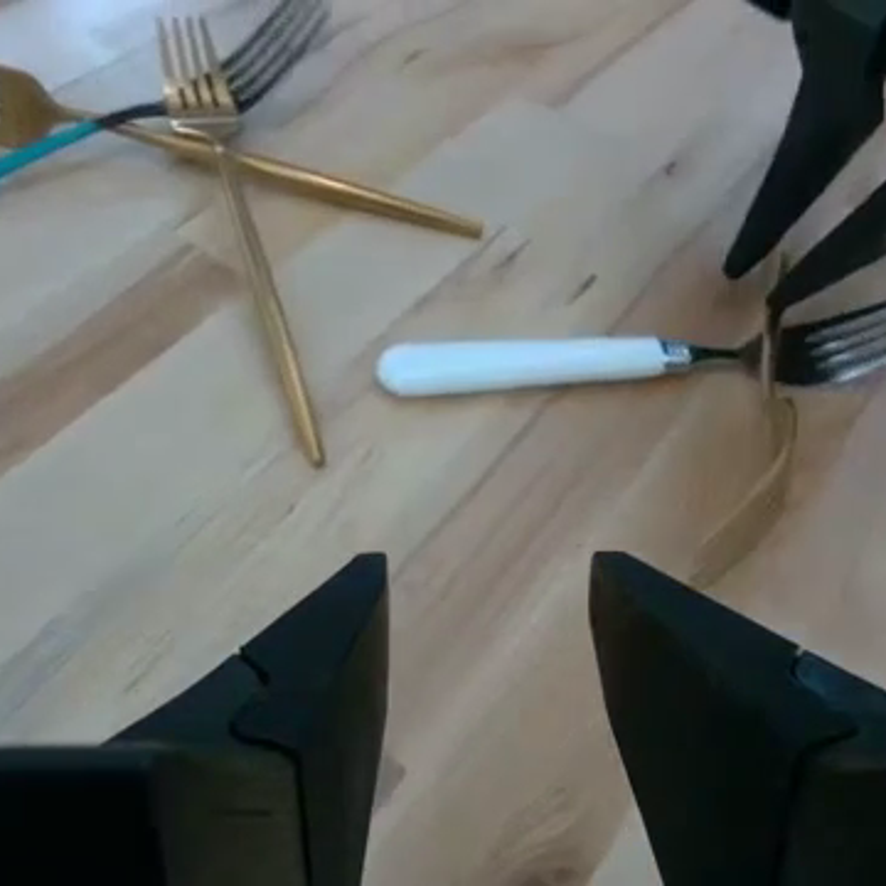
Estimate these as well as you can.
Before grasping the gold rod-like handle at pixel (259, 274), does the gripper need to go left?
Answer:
Yes.
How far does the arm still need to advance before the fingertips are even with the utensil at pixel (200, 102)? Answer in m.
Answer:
Roughly 0.224 m ahead of the tips.
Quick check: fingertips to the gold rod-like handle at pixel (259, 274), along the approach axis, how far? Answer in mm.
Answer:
I'd say 165 mm.
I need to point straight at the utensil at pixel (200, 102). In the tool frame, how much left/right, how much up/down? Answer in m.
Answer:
Go 0.092 m left and 0.077 m up.
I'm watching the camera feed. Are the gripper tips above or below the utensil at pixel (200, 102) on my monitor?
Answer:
The gripper tips appear below the utensil at pixel (200, 102) in the image.
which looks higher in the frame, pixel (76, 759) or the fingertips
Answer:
In the frame, the fingertips appear higher than pixel (76, 759).
